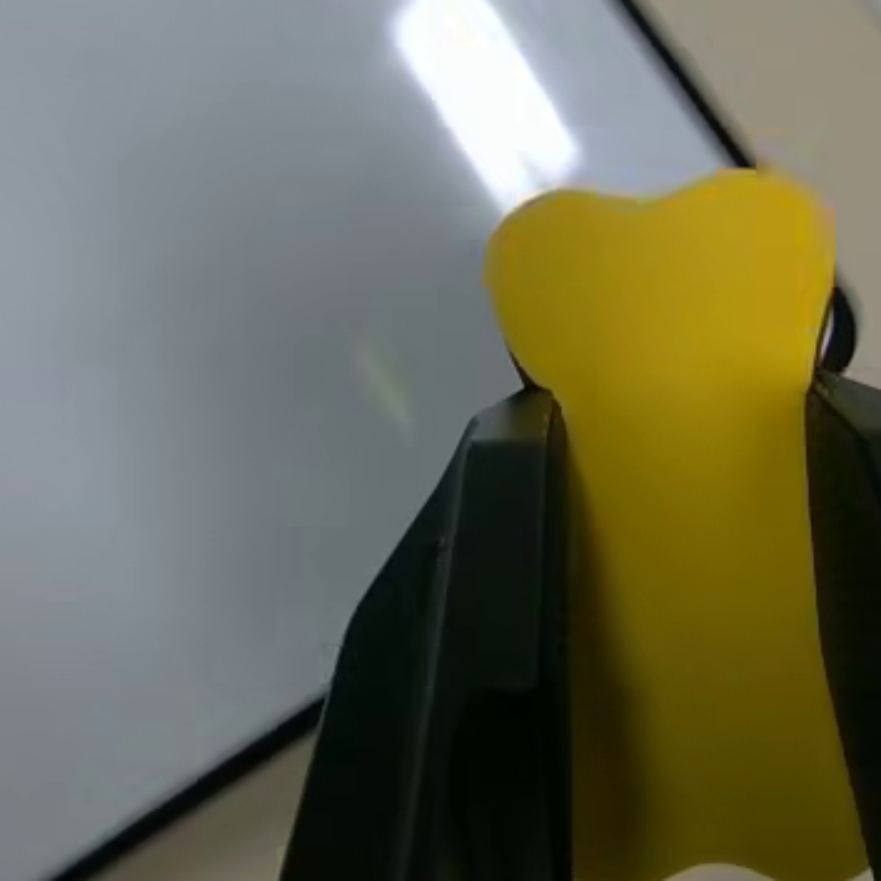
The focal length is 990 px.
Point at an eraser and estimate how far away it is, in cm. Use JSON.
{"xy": [672, 527], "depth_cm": 9.2}
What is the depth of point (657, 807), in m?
0.088
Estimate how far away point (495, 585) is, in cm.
6.6
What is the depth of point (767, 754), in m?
0.088
